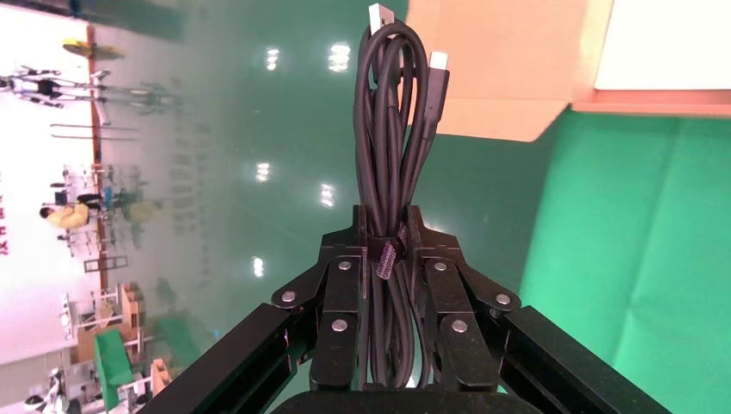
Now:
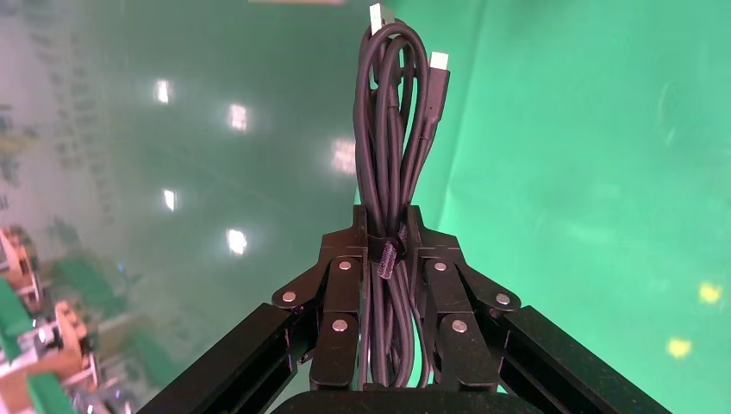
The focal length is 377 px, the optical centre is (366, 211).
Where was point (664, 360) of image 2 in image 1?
out of view
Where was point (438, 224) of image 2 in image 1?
[617, 342]
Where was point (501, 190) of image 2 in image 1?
[698, 316]
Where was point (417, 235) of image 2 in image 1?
on the gripper
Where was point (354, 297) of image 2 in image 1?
on the gripper
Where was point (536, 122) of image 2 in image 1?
out of view
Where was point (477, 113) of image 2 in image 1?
[666, 239]
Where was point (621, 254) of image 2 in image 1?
out of view
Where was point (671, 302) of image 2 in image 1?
out of view
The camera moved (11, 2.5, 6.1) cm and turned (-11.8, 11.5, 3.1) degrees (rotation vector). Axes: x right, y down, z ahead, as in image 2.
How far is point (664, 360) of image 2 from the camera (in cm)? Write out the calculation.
Match in image 1: out of view, so can't triangulate
Depth by eye ≈ 32.0 cm
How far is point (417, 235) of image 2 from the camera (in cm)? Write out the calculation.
Match in image 1: it moves with the camera, so can't triangulate
Depth by eye ≈ 13.9 cm
